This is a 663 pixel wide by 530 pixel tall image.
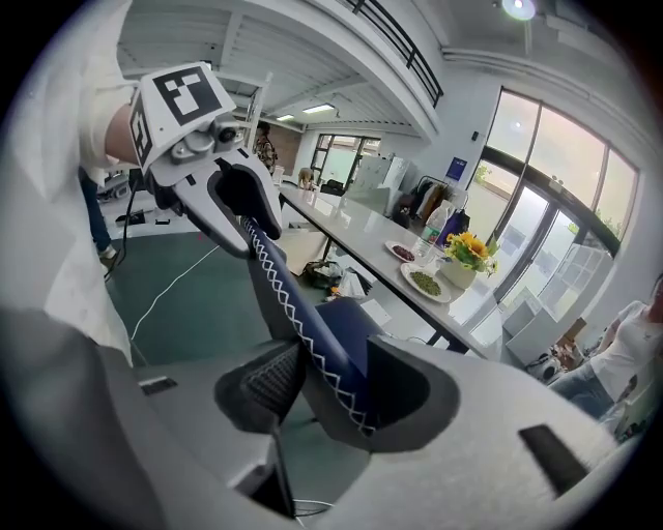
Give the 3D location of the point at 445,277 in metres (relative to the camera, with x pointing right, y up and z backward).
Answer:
(0.398, -0.062, -0.479)

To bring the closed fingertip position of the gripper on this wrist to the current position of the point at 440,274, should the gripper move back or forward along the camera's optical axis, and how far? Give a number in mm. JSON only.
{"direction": "forward", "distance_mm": 383}

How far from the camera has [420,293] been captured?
348 mm

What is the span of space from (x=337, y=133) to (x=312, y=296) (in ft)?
19.66

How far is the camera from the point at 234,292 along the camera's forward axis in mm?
1034

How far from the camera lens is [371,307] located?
131.7cm

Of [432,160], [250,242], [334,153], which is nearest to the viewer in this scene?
[250,242]

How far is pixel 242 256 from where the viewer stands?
0.14 meters

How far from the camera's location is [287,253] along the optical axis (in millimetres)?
1319

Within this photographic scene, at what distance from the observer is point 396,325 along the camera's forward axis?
48.77 inches

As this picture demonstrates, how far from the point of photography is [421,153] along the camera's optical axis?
9.601 ft

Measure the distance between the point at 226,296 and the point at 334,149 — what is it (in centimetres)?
601.9

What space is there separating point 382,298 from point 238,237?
1534 millimetres

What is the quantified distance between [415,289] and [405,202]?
329.8 cm

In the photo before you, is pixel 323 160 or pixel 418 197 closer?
pixel 418 197

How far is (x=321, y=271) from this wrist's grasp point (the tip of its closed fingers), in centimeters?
126.6

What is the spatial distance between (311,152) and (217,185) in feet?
22.85

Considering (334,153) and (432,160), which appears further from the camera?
(334,153)

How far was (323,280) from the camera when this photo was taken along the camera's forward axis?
1.34 meters

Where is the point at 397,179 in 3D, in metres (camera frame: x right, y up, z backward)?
(1.423, 1.787, -3.096)

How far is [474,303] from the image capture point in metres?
0.40

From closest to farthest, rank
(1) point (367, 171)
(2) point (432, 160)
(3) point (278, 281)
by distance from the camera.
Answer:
(3) point (278, 281)
(2) point (432, 160)
(1) point (367, 171)

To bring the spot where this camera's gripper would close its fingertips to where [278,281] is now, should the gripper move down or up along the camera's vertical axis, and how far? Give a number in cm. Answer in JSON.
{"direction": "up", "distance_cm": 3.7}

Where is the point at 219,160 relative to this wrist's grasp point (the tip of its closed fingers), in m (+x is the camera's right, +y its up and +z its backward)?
(-0.113, 0.158, -0.020)

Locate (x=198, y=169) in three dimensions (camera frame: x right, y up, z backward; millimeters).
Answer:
(-127, 86, -108)

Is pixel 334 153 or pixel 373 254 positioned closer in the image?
pixel 373 254

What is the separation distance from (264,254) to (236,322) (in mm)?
988
